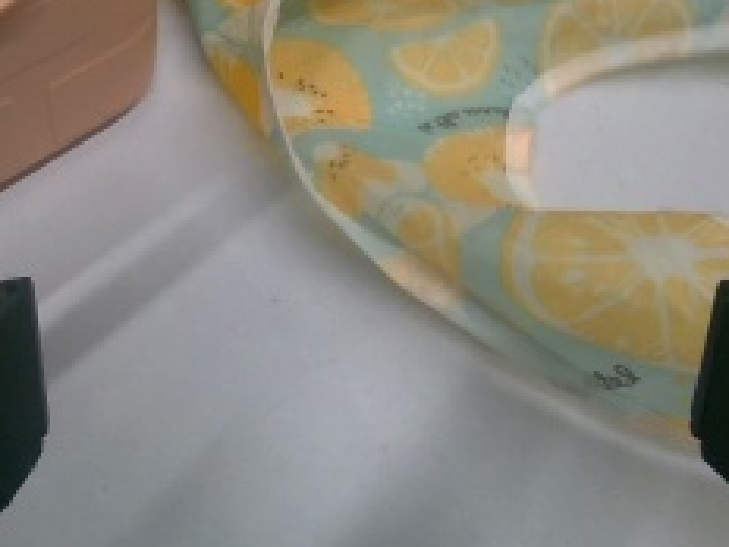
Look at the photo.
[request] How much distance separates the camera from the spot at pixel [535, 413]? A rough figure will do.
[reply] Roughly 0.15 m.
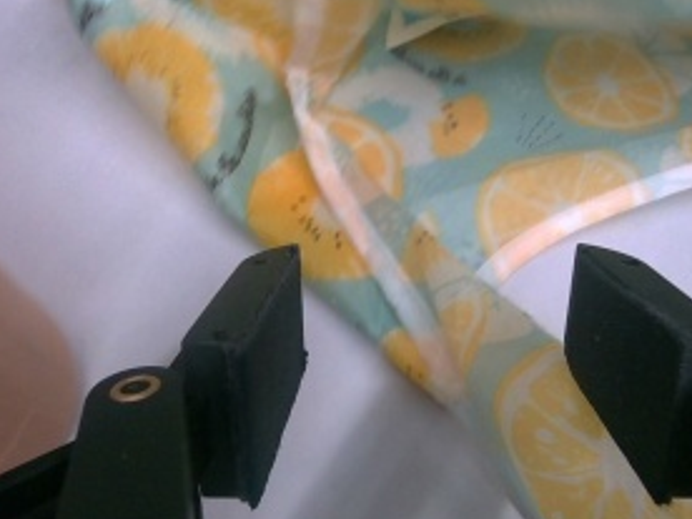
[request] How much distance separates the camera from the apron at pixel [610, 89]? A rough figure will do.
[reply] Roughly 0.18 m.
